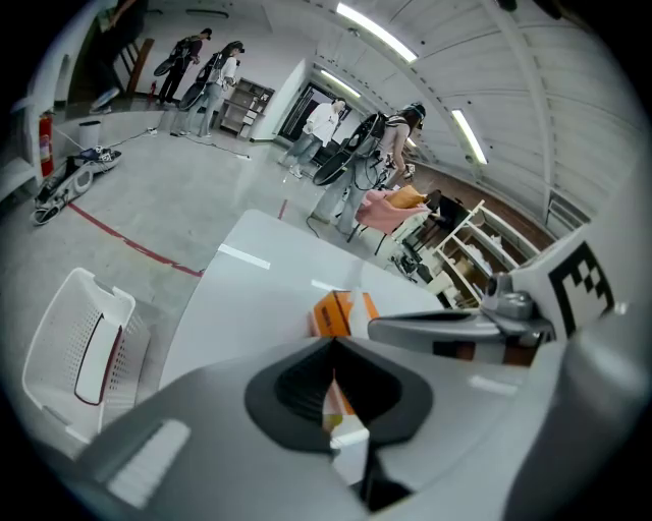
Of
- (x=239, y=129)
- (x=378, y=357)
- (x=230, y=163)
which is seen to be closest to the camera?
(x=378, y=357)

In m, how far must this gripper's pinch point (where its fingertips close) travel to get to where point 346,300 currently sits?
0.095

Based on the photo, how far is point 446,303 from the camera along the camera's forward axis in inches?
94.05

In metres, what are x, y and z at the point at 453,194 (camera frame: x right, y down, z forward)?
(3.410, -1.817, 3.418)

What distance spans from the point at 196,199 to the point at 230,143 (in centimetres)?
212.8

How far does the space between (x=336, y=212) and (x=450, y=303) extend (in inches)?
99.33

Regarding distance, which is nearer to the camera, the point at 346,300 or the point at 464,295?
the point at 346,300

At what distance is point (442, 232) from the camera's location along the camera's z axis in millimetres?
3333

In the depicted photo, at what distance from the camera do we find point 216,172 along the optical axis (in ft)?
3.788

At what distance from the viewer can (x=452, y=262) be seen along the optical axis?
257.9 centimetres

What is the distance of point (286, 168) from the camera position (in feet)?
8.453

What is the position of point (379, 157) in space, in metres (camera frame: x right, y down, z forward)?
(0.452, -0.961, 1.244)

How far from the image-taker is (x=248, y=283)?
215mm

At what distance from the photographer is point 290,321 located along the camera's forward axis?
8.53 inches

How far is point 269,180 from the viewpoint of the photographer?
1701 mm

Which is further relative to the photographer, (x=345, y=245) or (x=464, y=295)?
(x=464, y=295)

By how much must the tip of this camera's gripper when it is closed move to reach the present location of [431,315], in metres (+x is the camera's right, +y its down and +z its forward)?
(0.080, -0.004, 0.007)

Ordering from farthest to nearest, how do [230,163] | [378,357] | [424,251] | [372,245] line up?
[424,251] > [372,245] > [230,163] > [378,357]

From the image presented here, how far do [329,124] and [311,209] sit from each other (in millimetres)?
1696

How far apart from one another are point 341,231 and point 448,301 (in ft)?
7.567

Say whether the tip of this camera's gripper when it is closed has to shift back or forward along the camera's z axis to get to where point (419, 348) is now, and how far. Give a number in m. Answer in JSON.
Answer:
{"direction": "back", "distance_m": 0.023}

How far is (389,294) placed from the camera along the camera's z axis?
459 mm

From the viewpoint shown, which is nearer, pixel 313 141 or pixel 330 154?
pixel 313 141

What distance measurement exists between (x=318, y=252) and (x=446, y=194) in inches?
197.95

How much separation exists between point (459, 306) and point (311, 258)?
3.245m

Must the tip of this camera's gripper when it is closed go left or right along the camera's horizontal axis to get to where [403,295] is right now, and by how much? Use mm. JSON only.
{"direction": "right", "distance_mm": 255}

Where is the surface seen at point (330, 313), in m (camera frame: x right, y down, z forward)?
(0.000, 0.072, 0.199)
